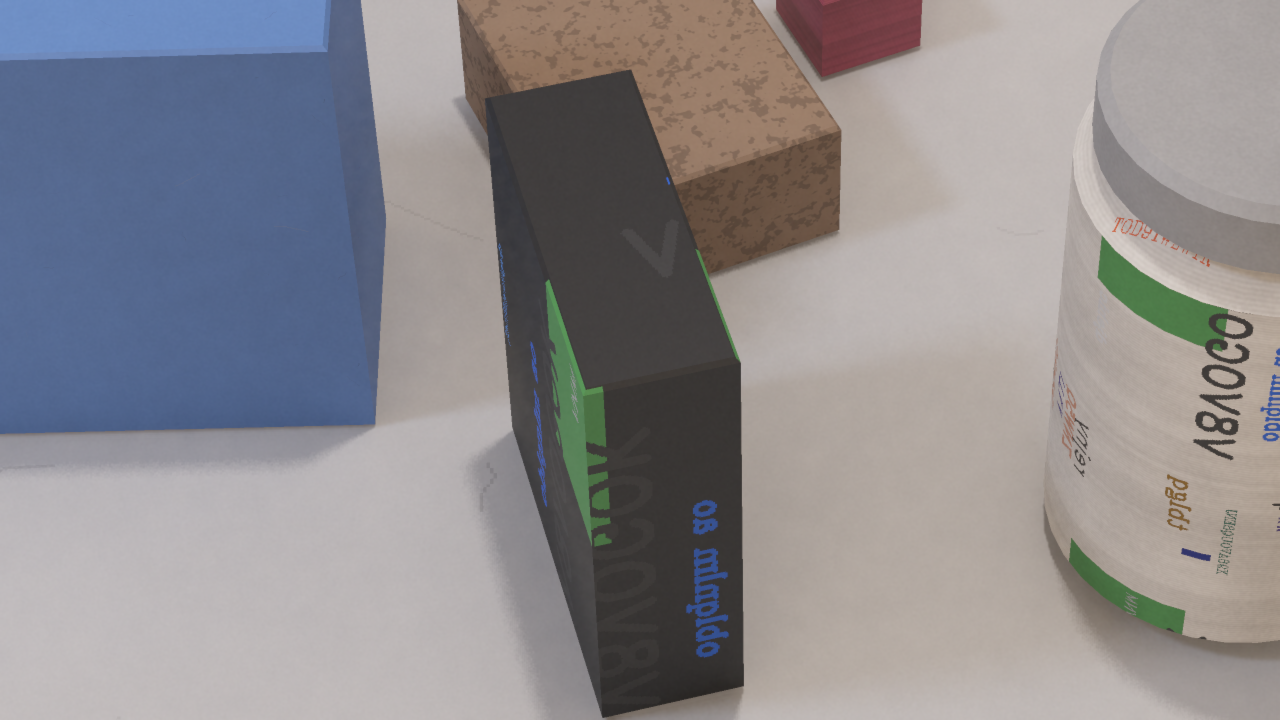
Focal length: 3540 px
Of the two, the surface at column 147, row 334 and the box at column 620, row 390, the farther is the surface at column 147, row 334.
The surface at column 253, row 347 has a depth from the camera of 64.8 centimeters.
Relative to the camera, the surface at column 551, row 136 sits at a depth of 59.2 centimeters.
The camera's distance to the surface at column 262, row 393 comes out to 65.7 centimeters.
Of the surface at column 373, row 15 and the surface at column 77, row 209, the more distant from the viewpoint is the surface at column 373, row 15.
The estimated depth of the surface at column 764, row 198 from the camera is 67.9 centimeters.
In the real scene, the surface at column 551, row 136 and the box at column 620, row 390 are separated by 5.7 centimeters, point to point.
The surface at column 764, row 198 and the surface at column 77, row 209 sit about 13.6 centimeters from each other.
